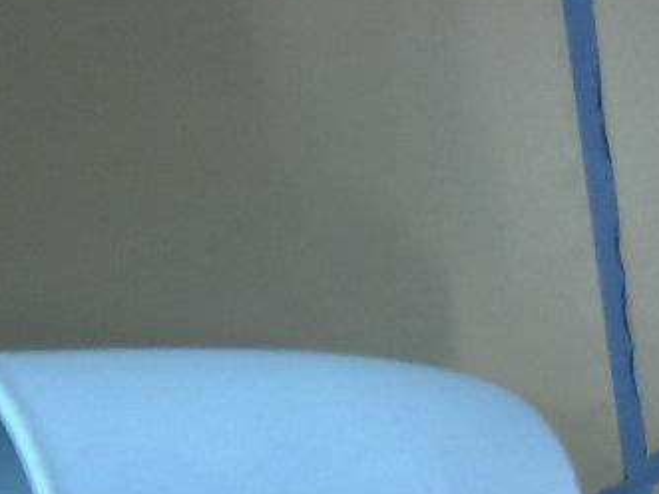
Q1. Which is the more faraway one, the point at (409, 477) or the point at (526, 46)? Answer in JSON.
A1. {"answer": "point at (526, 46)"}

Q2. How far back from the lens is the point at (440, 54) (centimetres)? Answer in JSON.
A2. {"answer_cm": 21}

Q3. I need to know if the point at (552, 313) is closer than 50 cm to the camera. Answer in JSON.
A3. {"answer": true}

Q4. Can you tell me whether the point at (24, 373) or the point at (349, 24) is closer to the camera? Answer in JSON.
A4. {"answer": "point at (24, 373)"}

Q5. Depth estimate for the point at (140, 427), please. Report lengths in centimetres. Answer in JSON.
A5. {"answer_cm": 12}

Q6. The point at (409, 477) from the point at (140, 427), distance (centimetres)? Answer in JSON.
A6. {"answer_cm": 4}

Q7. What is the distance between the point at (24, 373) and the point at (526, 46), measured point to point (centimetres)? Answer in JSON.
A7. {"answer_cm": 15}

